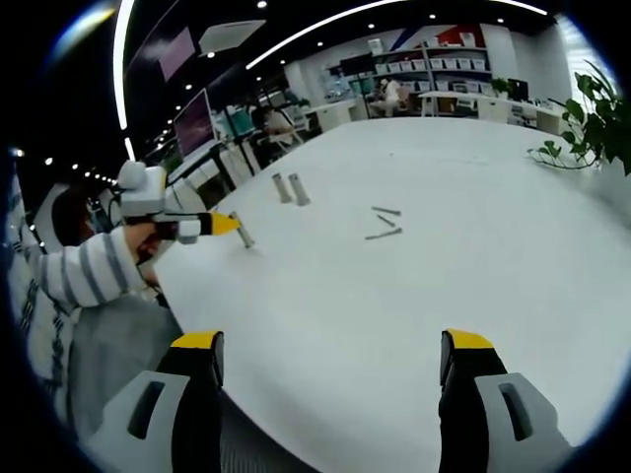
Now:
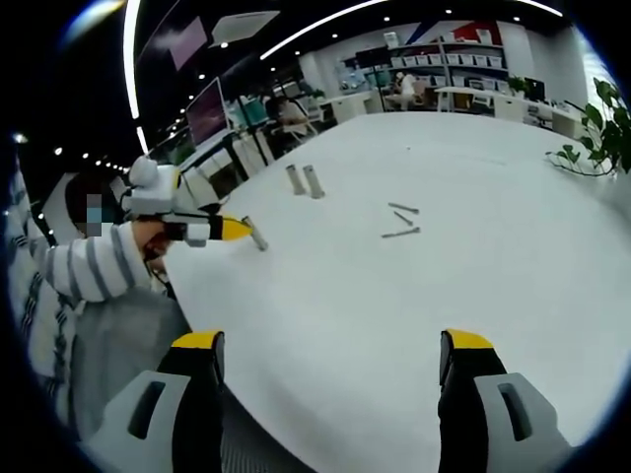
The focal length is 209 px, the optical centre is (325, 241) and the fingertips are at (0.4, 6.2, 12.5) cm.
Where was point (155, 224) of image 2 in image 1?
[146, 225]
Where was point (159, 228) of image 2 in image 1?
[150, 229]
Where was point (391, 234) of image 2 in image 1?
[374, 236]
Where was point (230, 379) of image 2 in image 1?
[228, 383]
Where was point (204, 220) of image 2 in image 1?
[194, 217]
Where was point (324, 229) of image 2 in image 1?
[311, 234]
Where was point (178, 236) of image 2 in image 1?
[170, 236]
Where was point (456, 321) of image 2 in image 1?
[449, 322]
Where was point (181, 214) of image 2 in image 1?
[172, 214]
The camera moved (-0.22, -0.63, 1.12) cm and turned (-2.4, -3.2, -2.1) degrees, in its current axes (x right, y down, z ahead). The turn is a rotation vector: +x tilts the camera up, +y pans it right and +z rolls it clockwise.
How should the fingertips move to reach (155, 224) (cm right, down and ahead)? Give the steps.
In image 1: (146, 225)
Lens distortion: too large to triangulate
Estimated depth ≈ 20.2 cm
Right of the camera ≈ -21.8 cm
Down from the camera ≈ -2.2 cm
From the fingertips = (right, down, depth) - fingertips = (-21.8, -2.2, 20.2) - (0.4, 6.2, 12.5) = (-22.2, -8.4, 7.7) cm
If I closed now, would that point be between the fingertips? no
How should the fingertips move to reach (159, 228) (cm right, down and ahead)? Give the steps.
In image 1: (150, 229)
Lens distortion: too large to triangulate
Estimated depth ≈ 20.7 cm
Right of the camera ≈ -21.5 cm
Down from the camera ≈ -1.8 cm
From the fingertips = (right, down, depth) - fingertips = (-21.5, -1.8, 20.7) - (0.4, 6.2, 12.5) = (-21.9, -8.0, 8.2) cm
If I closed now, would that point be between the fingertips? no
